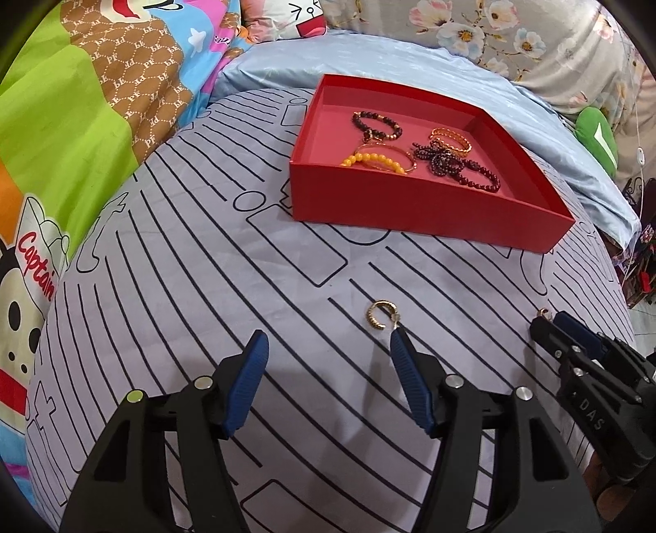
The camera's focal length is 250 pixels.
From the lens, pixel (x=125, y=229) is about 162 millimetres away.
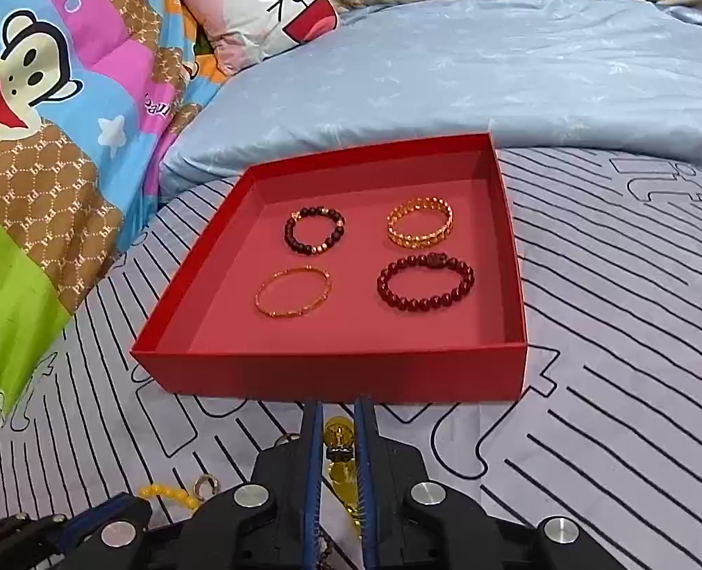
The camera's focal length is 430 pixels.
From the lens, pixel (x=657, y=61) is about 480 millimetres away.
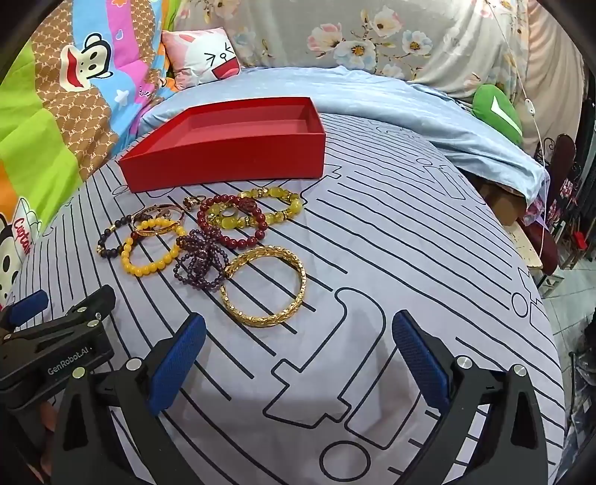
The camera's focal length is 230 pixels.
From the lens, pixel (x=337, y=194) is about 218 millimetres away.
